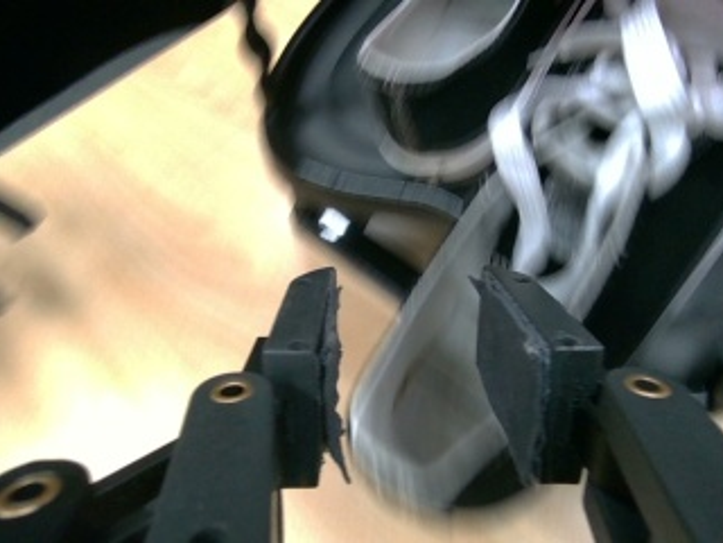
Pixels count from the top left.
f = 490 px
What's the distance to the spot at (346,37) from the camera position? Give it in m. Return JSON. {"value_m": 0.29}
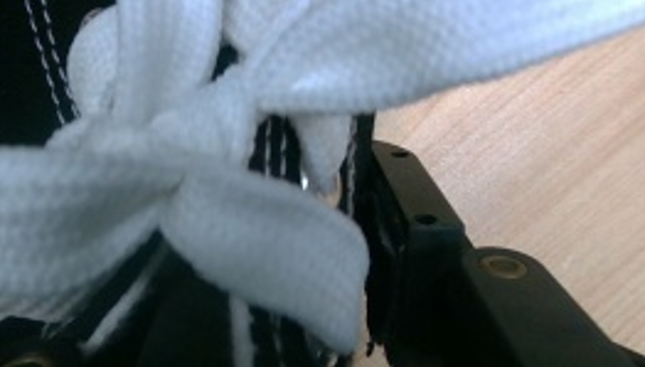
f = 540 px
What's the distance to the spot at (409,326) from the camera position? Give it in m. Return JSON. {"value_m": 0.08}
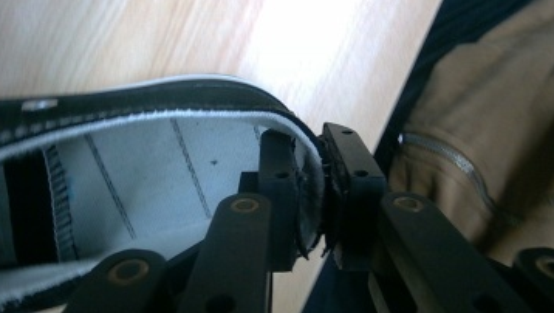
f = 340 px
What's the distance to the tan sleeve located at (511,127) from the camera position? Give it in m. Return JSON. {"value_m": 0.20}
